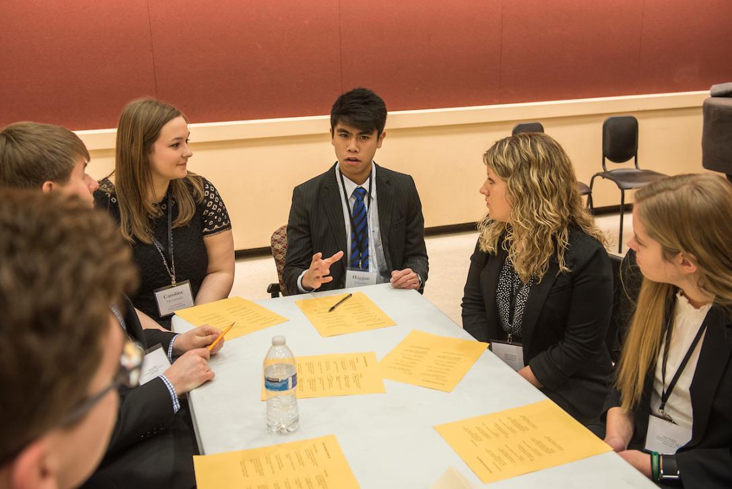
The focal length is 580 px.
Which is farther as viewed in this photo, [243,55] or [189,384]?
[243,55]

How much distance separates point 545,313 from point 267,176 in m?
3.62

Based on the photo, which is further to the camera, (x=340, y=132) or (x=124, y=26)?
(x=124, y=26)

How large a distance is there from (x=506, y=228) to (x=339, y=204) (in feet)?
2.83

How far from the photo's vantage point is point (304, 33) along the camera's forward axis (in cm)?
522

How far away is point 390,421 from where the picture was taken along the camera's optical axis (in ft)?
4.89

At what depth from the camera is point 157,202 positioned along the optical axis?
107 inches

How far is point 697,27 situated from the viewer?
21.4 feet

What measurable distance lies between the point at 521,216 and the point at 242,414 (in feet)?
3.90

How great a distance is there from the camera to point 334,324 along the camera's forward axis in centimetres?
211

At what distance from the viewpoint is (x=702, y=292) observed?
158 cm

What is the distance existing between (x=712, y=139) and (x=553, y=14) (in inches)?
92.2

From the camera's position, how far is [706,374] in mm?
1536

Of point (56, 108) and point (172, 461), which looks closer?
point (172, 461)

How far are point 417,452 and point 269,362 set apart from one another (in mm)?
496

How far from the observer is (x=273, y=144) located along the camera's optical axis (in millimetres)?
5254

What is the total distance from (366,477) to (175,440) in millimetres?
748

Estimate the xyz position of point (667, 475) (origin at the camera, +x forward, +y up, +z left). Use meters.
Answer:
(1.48, -0.59, -0.76)

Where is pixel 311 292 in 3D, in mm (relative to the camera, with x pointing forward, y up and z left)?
(2496, -206, 233)

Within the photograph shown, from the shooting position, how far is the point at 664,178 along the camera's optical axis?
169 cm

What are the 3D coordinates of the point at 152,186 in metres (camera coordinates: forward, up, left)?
(2.69, 0.27, 0.98)

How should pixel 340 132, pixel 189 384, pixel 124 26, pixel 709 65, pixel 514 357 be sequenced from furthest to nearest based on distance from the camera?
pixel 709 65, pixel 124 26, pixel 340 132, pixel 514 357, pixel 189 384

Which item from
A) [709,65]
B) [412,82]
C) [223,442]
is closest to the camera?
[223,442]
